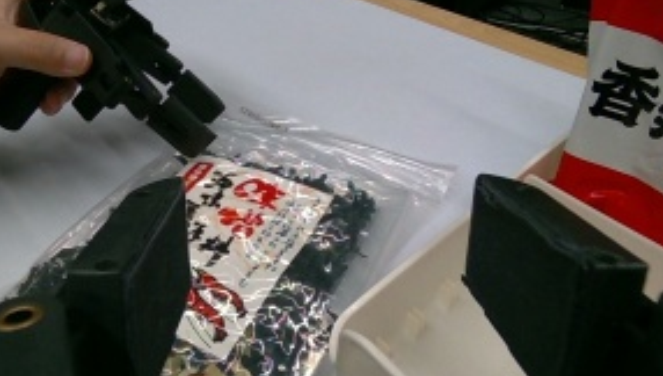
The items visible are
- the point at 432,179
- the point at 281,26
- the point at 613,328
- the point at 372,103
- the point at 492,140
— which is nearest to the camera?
the point at 613,328

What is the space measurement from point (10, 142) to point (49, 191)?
76mm

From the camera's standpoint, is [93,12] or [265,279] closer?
[265,279]

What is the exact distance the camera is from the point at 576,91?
0.421 metres

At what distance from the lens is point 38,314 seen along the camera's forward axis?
0.062 metres

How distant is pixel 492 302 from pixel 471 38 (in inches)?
17.80

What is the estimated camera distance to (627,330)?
2.84 inches

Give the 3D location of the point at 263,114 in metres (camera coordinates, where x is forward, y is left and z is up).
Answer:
(0.392, 0.054, 0.057)

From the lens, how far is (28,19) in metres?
0.271

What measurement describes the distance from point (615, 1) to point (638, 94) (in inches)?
1.62

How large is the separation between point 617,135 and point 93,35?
0.900 feet

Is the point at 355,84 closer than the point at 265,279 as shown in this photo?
No

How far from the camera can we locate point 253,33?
49.3 centimetres

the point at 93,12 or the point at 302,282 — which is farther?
the point at 93,12

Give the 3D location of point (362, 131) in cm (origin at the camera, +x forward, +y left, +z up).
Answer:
(38.0, -2.3, 4.3)

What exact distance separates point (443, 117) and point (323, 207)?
148 millimetres

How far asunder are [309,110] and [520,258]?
0.327 metres

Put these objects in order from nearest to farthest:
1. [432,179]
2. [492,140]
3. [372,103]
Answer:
1. [432,179]
2. [492,140]
3. [372,103]

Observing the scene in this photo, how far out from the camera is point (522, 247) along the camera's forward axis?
8.4 centimetres

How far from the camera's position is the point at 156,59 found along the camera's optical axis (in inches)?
13.39

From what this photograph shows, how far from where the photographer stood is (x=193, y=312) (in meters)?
0.236

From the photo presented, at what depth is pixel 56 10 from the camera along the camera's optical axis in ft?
0.881

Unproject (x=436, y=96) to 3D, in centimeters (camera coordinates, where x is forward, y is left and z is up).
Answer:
(41.5, -8.5, 7.4)
